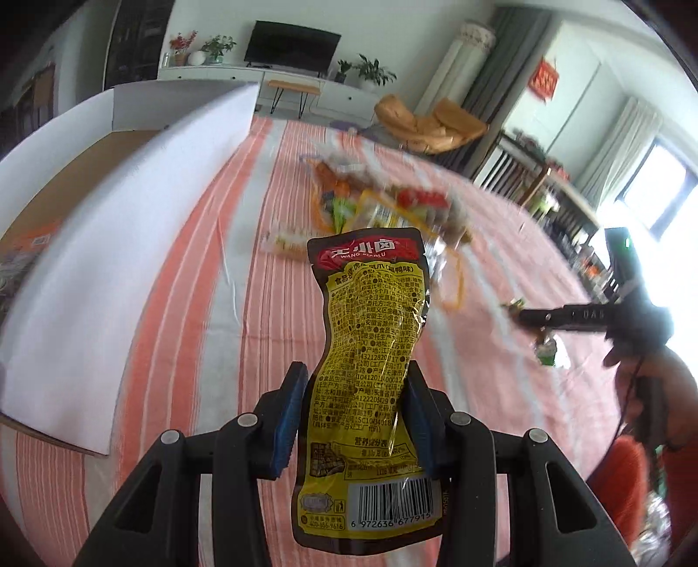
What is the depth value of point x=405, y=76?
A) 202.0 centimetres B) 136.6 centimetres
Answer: A
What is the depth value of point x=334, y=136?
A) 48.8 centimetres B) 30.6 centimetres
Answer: A
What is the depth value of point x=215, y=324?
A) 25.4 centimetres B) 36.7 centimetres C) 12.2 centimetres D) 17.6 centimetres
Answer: D
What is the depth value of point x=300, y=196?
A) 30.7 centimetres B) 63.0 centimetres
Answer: A
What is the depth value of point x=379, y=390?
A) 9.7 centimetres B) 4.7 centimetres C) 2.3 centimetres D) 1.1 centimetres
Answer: A
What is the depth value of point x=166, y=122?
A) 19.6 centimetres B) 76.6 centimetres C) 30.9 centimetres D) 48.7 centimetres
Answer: C
